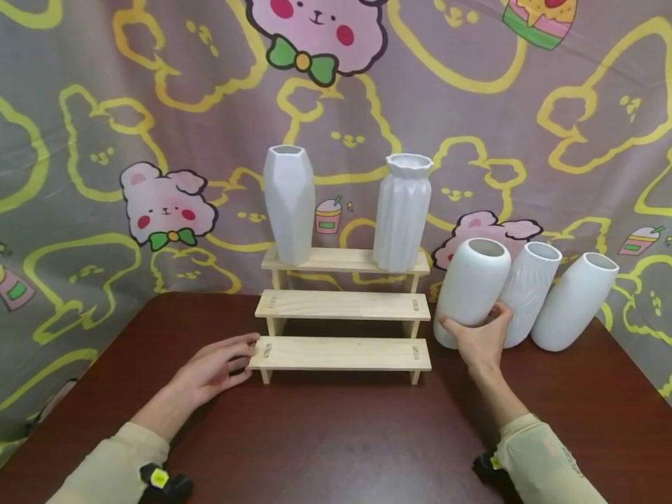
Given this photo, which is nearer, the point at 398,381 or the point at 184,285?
the point at 398,381

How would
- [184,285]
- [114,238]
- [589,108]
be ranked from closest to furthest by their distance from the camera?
1. [589,108]
2. [114,238]
3. [184,285]

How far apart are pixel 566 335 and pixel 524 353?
0.088 metres

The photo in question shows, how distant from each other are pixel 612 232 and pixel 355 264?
49.2 cm

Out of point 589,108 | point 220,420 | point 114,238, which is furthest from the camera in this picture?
point 114,238

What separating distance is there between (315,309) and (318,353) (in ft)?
0.266

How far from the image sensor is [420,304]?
0.579 meters

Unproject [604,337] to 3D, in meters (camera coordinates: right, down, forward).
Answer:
(0.559, 0.197, 0.620)

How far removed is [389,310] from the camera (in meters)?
0.564

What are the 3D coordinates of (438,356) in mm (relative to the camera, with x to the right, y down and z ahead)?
(189, 214, 589)

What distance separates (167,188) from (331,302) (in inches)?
14.73

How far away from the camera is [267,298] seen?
23.56 inches

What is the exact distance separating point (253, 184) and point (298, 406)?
1.390 feet

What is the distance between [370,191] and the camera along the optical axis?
0.614 metres

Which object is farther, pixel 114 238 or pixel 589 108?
pixel 114 238

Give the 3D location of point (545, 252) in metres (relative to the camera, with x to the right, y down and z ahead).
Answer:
(0.341, 0.000, 0.500)

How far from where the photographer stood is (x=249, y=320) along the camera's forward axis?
748 millimetres

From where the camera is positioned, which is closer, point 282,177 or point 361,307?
point 282,177

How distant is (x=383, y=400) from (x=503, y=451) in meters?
0.197

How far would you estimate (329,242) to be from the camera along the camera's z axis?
64.6cm

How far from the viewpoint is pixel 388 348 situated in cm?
56.9

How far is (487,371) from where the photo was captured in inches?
18.01

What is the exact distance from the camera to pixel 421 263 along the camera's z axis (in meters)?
0.589
